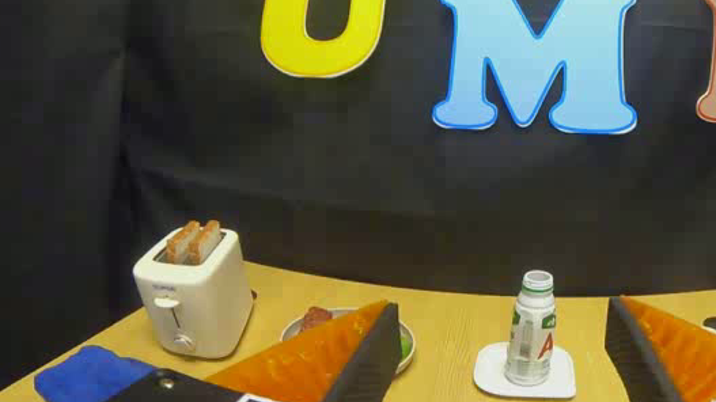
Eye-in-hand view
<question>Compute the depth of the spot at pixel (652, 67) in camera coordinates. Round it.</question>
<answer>It's 58 centimeters away.</answer>
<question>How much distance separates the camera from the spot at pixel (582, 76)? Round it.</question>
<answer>Looks like 63 centimeters.</answer>
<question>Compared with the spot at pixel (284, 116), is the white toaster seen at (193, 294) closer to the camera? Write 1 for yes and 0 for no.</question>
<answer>1</answer>
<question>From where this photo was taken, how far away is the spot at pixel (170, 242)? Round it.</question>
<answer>Looks like 67 centimeters.</answer>
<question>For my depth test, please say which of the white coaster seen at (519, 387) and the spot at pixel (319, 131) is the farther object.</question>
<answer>That would be the spot at pixel (319, 131).</answer>
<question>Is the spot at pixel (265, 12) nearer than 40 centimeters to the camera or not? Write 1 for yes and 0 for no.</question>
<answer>0</answer>
